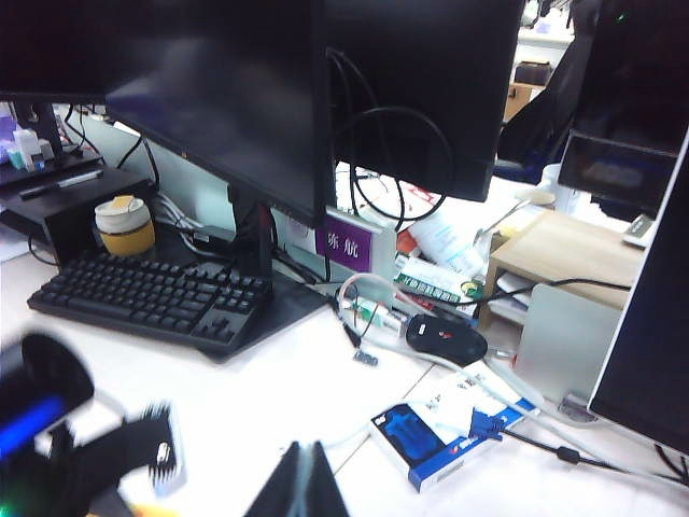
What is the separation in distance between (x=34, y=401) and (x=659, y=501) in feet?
1.940

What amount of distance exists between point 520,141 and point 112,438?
6.547ft

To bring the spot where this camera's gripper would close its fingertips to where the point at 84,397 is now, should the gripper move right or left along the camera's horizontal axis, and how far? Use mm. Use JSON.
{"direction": "left", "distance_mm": 157}

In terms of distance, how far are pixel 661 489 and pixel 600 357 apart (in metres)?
0.151

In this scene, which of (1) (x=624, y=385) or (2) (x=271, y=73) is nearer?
(1) (x=624, y=385)

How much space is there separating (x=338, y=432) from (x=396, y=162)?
38.9 centimetres

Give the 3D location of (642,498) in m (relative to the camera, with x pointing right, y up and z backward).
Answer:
(0.313, -0.259, -0.525)

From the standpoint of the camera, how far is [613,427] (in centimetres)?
59.9

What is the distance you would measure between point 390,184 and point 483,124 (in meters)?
0.319

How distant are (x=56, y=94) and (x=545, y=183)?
3.051 ft

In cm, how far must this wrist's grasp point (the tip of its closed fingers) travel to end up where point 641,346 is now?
34.5

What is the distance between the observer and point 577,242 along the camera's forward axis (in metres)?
0.723

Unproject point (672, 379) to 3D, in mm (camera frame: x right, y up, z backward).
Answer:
(231, -88, -352)

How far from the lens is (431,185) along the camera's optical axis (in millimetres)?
714

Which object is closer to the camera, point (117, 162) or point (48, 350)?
point (48, 350)

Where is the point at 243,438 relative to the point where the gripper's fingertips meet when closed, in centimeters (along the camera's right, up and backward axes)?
(-11.8, -17.9, -48.7)

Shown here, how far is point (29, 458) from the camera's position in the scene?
32.0 cm

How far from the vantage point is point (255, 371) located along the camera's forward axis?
67.9 cm

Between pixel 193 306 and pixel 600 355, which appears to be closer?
pixel 600 355

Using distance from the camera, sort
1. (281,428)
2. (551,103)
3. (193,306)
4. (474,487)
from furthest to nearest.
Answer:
(551,103)
(193,306)
(281,428)
(474,487)

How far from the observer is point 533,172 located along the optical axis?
1.556 m

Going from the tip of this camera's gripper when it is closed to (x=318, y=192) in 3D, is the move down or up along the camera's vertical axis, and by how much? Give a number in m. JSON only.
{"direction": "up", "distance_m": 0.100}

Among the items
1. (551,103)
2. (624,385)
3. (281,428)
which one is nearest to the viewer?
(624,385)

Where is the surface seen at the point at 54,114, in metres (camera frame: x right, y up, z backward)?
(-0.564, 0.271, -0.937)

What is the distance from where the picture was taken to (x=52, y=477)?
0.328 metres

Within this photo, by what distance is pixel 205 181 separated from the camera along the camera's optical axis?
3.119 feet

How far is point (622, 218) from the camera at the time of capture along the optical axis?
3.634ft
